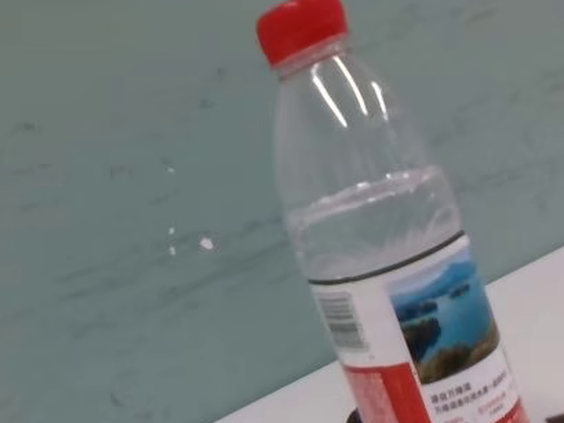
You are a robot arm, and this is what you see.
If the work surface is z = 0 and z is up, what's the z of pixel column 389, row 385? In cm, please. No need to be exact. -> 8 cm
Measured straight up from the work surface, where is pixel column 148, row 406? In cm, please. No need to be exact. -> 3 cm
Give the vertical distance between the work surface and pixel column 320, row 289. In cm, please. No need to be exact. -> 12 cm
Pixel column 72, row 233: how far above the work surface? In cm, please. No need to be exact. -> 17 cm
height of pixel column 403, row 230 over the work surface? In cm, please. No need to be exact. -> 14 cm
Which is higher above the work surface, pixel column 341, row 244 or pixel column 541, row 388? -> pixel column 341, row 244
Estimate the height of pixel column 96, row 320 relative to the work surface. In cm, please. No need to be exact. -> 10 cm
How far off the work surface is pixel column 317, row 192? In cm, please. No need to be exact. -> 16 cm
